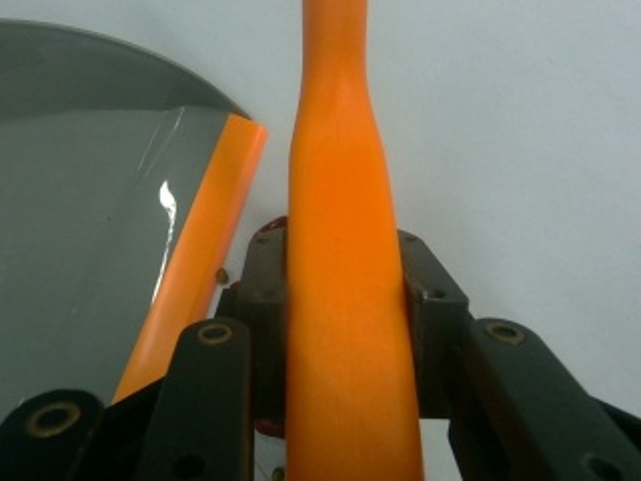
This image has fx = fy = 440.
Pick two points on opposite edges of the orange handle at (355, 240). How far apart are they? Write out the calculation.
Physical span ≈ 2.3 cm
Edges: (287, 240), (397, 240)
Span in pixels = 397 - 287 = 110 px
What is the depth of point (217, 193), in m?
0.163
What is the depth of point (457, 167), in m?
0.177
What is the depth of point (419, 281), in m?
0.082
